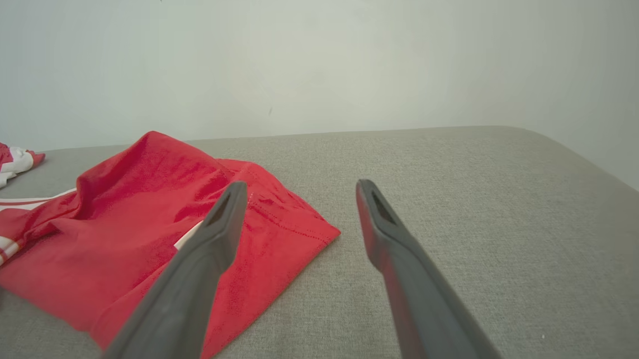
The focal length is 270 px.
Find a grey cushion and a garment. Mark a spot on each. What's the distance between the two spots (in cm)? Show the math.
Grey cushion: at (543, 237), depth ≈ 23.0 cm
Garment: at (103, 230), depth ≈ 22.5 cm
Offset across the image ≈ 37.5 cm
Depth offset = 23.0 − 22.5 = 0.5 cm
Total distance = √(offset across the image² + depth offset²) = √(37.5² + 0.5²) = 37.5 cm
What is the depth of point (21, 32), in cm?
57.2
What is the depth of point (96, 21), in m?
0.555
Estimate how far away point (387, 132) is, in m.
0.470
